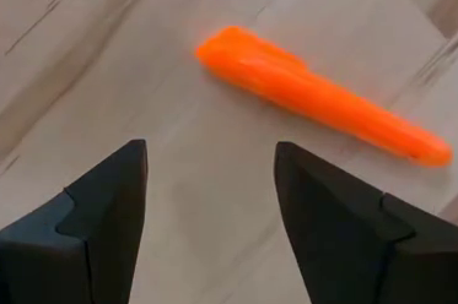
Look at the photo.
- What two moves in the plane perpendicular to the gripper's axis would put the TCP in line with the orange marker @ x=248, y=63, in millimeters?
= right 9, then up 24
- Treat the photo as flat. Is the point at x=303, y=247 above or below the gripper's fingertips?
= below
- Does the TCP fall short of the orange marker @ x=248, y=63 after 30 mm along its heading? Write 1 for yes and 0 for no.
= 0
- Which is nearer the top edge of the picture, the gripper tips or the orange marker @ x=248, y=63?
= the orange marker @ x=248, y=63
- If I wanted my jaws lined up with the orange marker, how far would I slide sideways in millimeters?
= right 9
